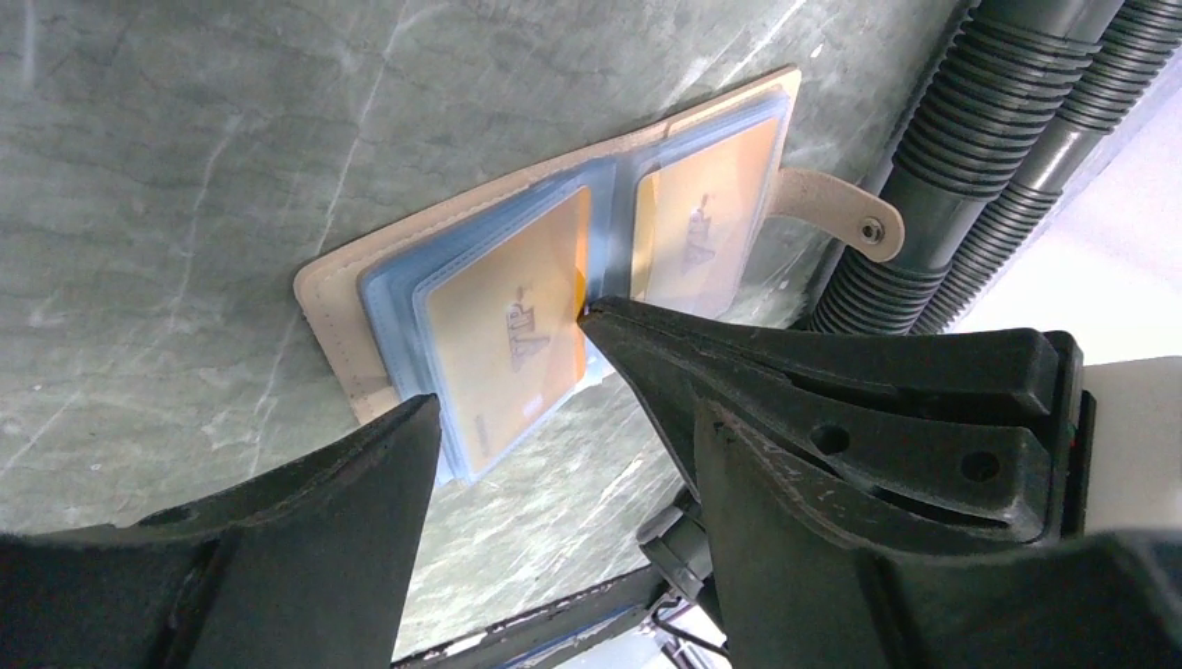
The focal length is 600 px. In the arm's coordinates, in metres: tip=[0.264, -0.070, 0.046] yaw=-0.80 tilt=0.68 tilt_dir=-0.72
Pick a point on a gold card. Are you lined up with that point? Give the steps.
Gold card: at (502, 310)
Where the gripper would land if lowered straight down: (492, 331)
Gap right in the picture: about 0.005 m
Gap up in the picture: about 0.005 m
Picture right, in the arm's axes = (cos(yaw), sin(yaw)) = (cos(-0.80), sin(-0.80)) = (0.697, -0.717)
Picture up, in the arm's axes = (-sin(yaw), cos(yaw)) = (0.717, 0.697)
Move = gap right * picture right + gap up * picture up = 0.005 * (0.697, -0.717) + 0.005 * (0.717, 0.697) = (0.007, 0.000) m
Goal = tip + move = (0.264, -0.070) + (0.007, 0.000) = (0.271, -0.070) m
Distance to move = sqrt(0.007^2 + 0.000^2) = 0.007 m
Lined up (within 0.02 m)? 0.007 < 0.02, so yes
